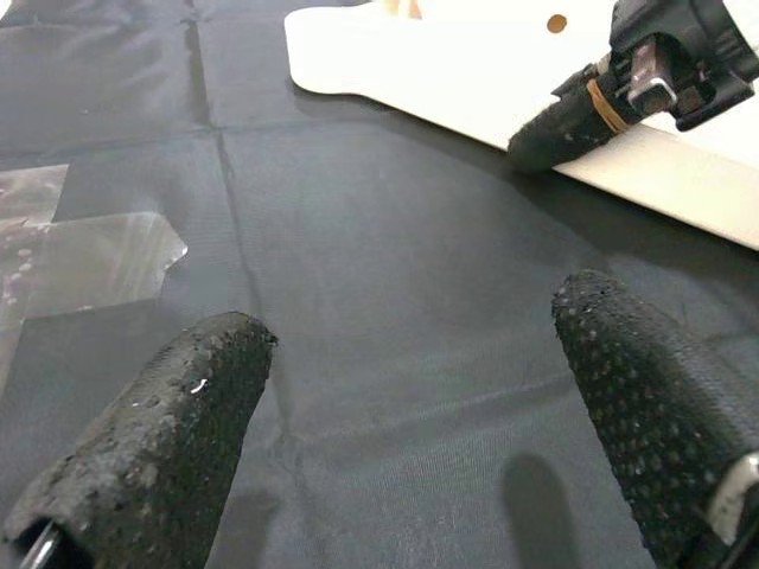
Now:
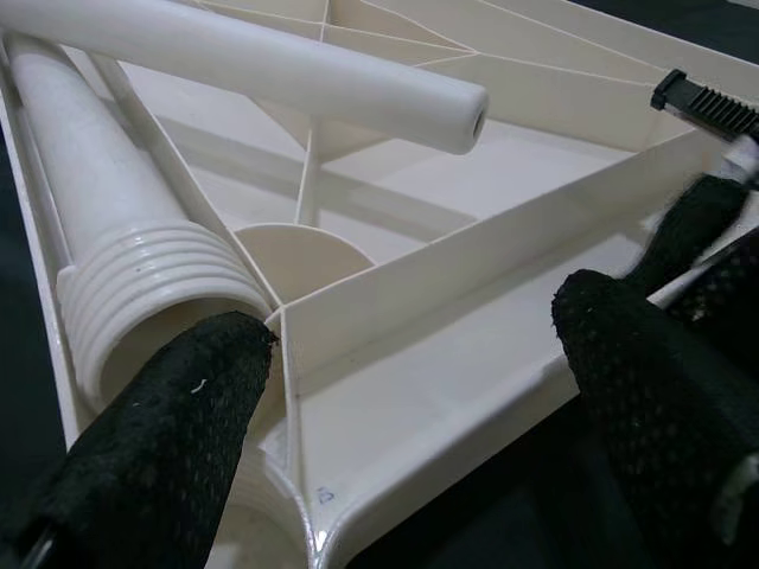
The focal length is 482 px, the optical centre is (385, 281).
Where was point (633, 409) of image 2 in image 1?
on the gripper
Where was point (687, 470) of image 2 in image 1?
on the gripper
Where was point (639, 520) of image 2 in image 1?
on the gripper
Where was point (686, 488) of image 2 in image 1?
on the gripper
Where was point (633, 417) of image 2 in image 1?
on the gripper
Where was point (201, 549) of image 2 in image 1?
on the gripper
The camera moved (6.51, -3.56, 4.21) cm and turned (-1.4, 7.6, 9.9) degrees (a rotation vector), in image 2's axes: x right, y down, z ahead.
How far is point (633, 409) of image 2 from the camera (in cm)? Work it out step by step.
Same point in image 1: it moves with the camera, so can't triangulate
Depth: about 7.2 cm
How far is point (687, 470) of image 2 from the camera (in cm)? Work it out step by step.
Same point in image 1: it moves with the camera, so can't triangulate
Depth: about 6.1 cm
